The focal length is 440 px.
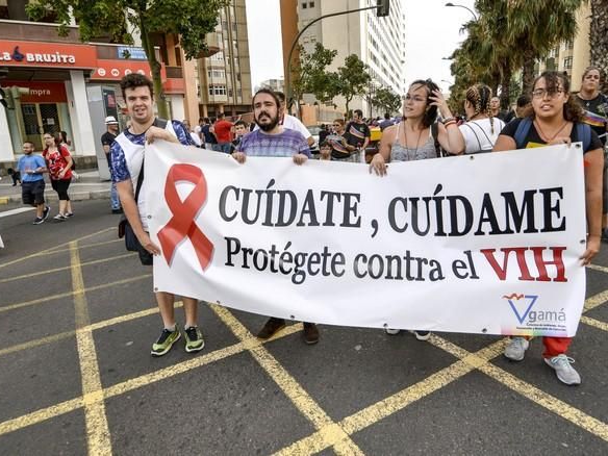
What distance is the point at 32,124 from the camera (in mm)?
21301

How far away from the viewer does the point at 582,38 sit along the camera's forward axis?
179 ft

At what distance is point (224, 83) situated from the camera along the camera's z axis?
2488 inches

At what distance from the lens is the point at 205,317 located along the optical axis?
3.95 metres

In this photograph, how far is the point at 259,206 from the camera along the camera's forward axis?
3.06 meters

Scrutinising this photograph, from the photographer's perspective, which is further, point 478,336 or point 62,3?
point 62,3

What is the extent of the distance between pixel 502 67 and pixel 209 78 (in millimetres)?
49398

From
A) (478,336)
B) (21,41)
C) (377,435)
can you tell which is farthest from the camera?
(21,41)

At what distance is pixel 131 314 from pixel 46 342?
2.24 feet

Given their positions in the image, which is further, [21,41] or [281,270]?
[21,41]

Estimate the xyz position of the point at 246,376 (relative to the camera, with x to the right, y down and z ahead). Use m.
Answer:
(-0.38, 0.99, 2.95)

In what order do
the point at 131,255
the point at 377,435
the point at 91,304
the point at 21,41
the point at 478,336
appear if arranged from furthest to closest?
the point at 21,41 → the point at 131,255 → the point at 91,304 → the point at 478,336 → the point at 377,435

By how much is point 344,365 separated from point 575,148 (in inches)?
77.2

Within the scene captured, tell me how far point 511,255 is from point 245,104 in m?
66.7

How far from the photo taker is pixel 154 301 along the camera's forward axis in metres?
4.34

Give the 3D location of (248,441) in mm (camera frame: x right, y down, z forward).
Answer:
(-291, 1123, 2326)

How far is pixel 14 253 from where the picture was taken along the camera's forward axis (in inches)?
263

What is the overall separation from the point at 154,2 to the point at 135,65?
1167 centimetres

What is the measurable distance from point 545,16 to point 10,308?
1626 cm

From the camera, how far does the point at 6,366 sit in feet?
10.8

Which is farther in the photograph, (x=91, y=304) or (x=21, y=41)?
(x=21, y=41)

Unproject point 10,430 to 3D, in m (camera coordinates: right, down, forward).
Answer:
(-1.66, 1.15, 2.55)

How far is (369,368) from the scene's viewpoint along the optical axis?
296 centimetres
